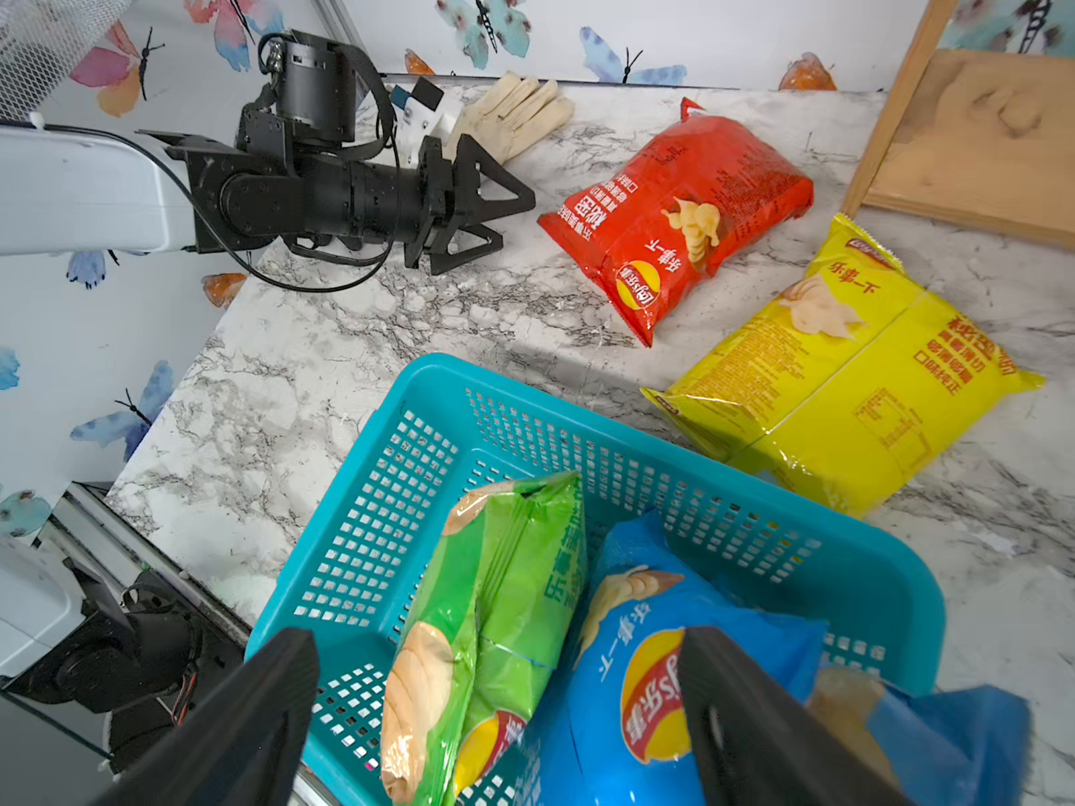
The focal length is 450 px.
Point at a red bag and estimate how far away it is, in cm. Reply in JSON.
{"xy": [708, 163], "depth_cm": 39.5}
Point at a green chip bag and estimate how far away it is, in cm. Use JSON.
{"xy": [476, 661], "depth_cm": 18.6}
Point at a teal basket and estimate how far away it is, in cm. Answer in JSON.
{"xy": [462, 429], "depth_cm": 41.5}
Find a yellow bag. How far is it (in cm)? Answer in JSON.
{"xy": [856, 376], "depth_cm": 30.1}
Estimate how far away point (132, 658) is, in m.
0.36
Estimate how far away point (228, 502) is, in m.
0.51
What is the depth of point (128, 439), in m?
0.64
